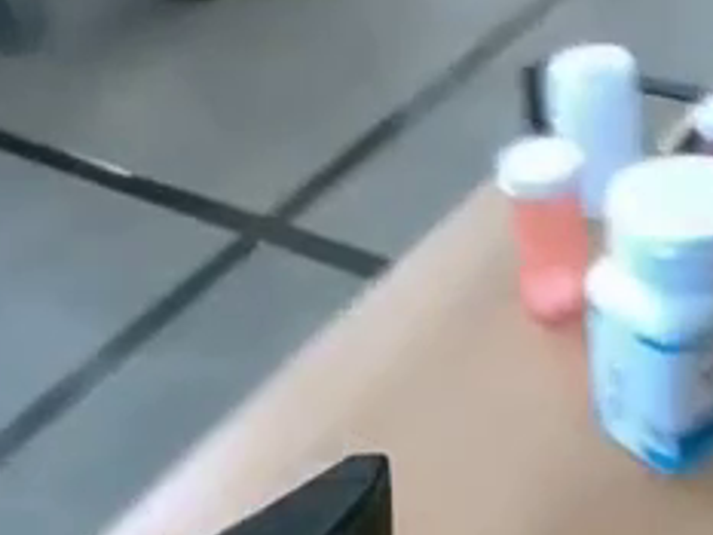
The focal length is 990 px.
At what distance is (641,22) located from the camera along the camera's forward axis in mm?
2649

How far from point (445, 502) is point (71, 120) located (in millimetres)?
2765

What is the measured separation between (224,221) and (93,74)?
39.75 inches

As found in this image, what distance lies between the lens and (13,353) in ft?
6.99

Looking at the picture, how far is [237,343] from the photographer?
1.97 meters

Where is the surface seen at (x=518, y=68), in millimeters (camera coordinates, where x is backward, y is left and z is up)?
(-2599, -430, 519)

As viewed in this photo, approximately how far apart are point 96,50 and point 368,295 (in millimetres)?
3049

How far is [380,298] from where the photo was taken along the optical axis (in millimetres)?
375

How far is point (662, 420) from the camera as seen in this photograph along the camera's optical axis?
0.874 feet

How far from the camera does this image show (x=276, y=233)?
7.365ft

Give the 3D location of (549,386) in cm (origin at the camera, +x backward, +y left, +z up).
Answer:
(-31.7, -6.3, -3.9)

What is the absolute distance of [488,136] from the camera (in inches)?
93.40

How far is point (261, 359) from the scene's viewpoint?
6.296 ft

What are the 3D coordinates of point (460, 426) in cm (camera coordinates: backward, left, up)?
(-31.4, -3.4, -5.1)

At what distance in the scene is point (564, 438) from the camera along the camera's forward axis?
0.30 m

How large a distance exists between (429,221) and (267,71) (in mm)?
957
